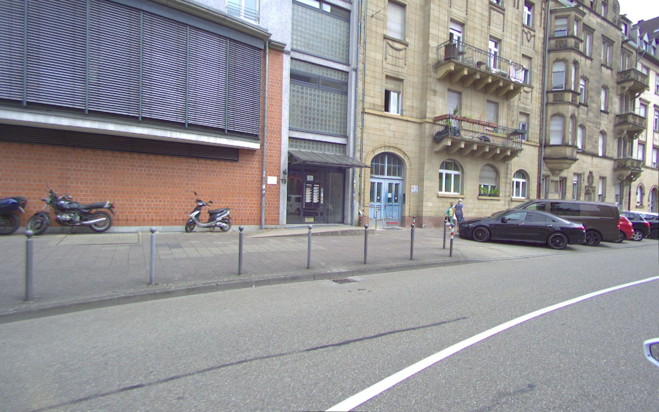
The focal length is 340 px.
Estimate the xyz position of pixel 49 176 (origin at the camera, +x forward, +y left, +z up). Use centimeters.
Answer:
(1027, 858, 94)

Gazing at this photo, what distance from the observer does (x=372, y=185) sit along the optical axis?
1688 cm

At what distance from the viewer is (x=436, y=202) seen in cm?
1819

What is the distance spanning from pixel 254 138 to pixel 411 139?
849 centimetres

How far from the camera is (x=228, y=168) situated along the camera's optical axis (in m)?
13.0

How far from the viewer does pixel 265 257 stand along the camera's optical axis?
8.14 metres

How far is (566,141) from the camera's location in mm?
24144

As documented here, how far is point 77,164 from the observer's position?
10614mm

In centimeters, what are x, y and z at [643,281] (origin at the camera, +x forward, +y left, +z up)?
(741, -683, -153)

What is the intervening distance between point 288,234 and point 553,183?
2232 centimetres

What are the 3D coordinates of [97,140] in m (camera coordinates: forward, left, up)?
(10.89, 7.56, 2.09)

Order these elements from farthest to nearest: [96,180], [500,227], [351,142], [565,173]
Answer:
[565,173], [351,142], [500,227], [96,180]

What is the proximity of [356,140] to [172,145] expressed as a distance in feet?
26.0

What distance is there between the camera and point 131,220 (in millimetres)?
11420

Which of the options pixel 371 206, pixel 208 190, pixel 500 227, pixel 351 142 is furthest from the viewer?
pixel 371 206

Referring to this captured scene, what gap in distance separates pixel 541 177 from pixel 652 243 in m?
9.32

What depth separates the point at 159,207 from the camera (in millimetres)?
11829

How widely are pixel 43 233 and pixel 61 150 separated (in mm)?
2537

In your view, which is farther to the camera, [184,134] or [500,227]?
[500,227]

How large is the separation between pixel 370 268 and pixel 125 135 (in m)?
9.28

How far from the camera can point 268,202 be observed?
13.8 meters

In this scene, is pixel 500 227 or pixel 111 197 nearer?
pixel 111 197

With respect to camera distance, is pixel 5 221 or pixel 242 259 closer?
pixel 242 259
